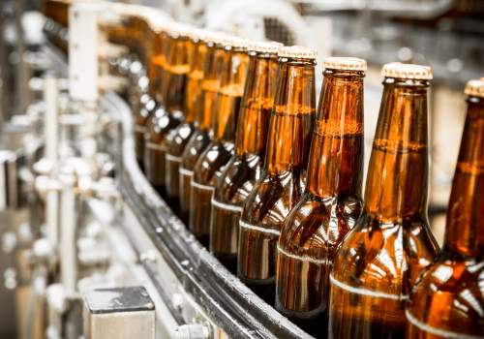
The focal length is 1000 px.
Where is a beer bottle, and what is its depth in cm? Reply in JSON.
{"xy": [324, 200], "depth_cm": 77.5}
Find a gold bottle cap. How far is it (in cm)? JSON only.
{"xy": [407, 71], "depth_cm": 67.3}
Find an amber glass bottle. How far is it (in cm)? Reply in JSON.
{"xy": [278, 170], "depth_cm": 83.0}
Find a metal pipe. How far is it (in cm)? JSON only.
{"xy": [51, 154], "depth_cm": 155.1}
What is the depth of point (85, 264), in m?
1.615
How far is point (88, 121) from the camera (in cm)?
144.8
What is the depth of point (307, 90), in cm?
80.3
